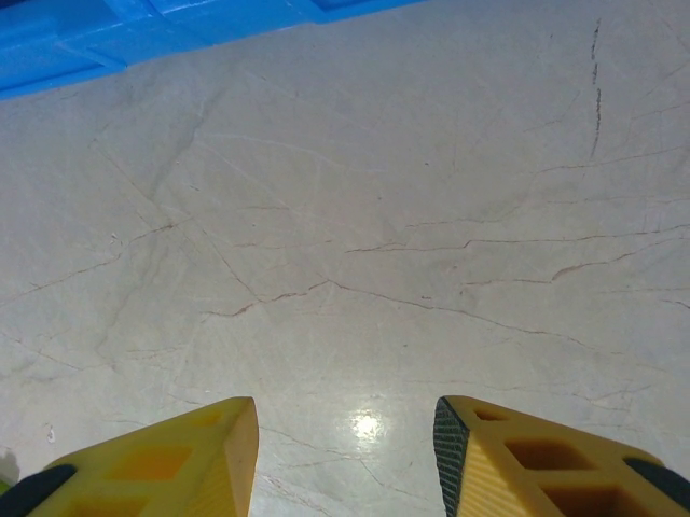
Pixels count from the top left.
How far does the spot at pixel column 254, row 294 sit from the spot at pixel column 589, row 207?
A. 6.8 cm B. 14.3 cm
B
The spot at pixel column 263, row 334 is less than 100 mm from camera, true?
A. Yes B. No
B
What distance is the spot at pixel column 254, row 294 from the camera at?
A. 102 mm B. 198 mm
B
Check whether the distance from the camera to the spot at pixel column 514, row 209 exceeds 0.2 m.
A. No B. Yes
A
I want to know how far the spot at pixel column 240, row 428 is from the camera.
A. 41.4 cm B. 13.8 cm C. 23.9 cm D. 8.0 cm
D
